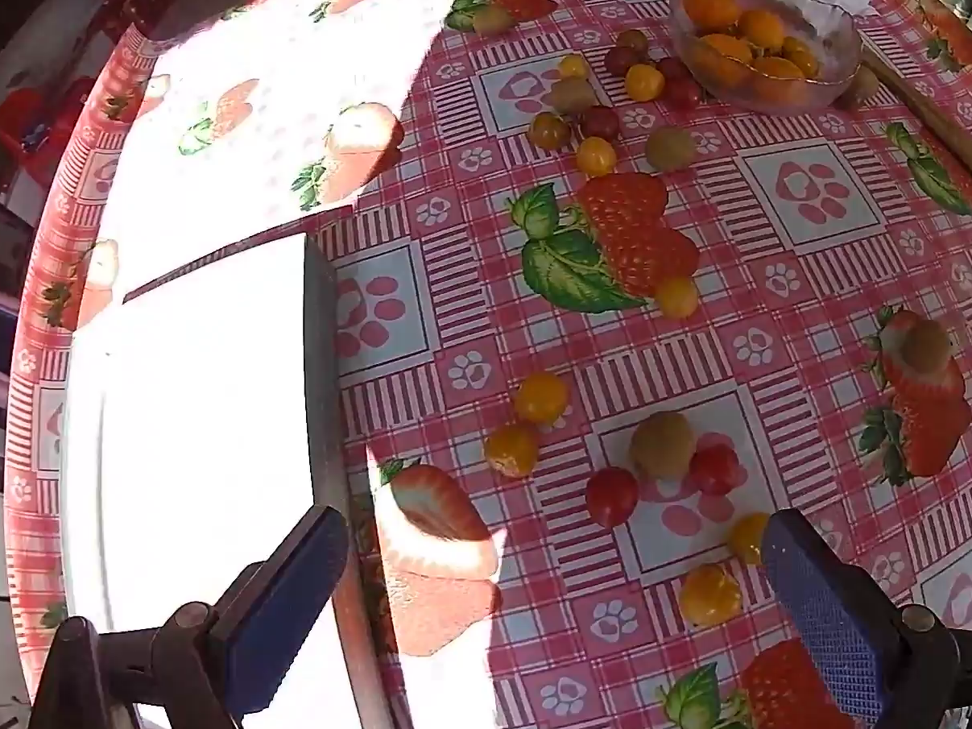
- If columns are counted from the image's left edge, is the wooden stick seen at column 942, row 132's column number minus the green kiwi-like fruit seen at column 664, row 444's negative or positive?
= positive
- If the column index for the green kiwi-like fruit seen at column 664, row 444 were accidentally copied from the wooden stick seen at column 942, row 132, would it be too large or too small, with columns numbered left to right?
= too large
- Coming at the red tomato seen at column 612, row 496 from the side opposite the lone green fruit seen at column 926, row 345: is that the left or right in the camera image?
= left
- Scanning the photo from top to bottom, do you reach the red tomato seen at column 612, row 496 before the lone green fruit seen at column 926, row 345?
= no
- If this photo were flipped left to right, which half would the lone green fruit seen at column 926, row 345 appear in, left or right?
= left
